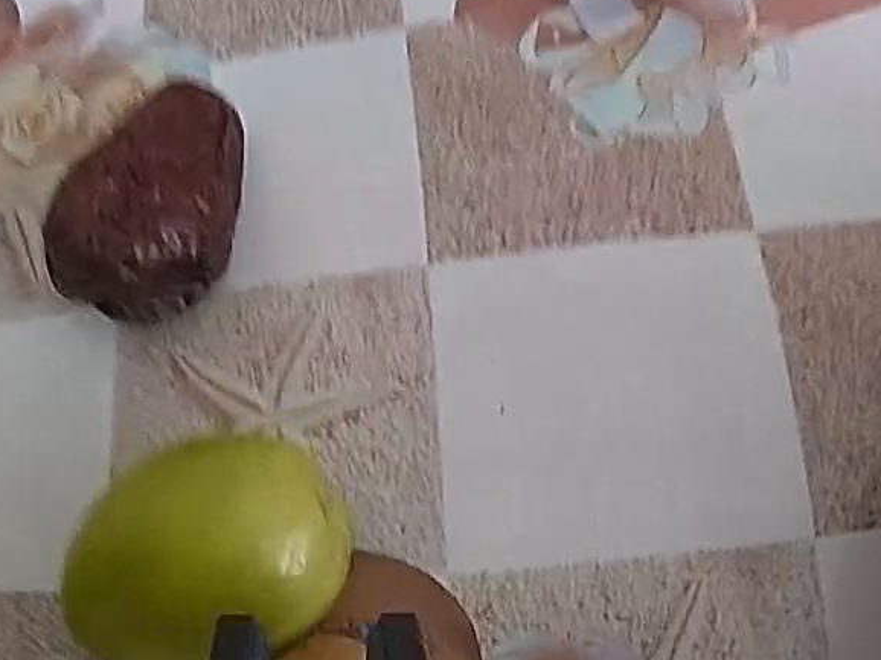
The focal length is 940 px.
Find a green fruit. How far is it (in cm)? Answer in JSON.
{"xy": [218, 528], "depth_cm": 13.8}
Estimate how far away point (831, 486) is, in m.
0.143
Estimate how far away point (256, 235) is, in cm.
19.0
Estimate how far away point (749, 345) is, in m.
0.155
